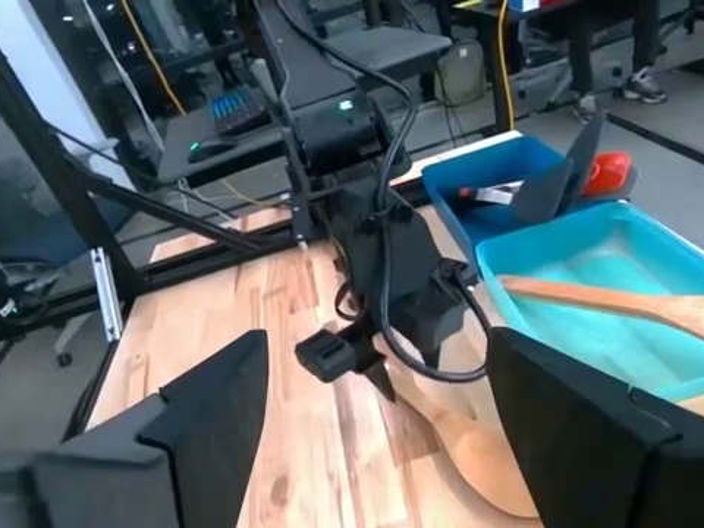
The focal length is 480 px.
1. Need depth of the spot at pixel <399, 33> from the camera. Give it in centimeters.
137.6
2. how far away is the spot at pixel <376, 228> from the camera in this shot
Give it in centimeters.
30.9
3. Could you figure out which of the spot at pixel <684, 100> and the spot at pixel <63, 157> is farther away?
spot at pixel <684, 100>
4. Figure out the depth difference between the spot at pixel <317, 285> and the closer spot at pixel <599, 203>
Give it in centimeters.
12.4
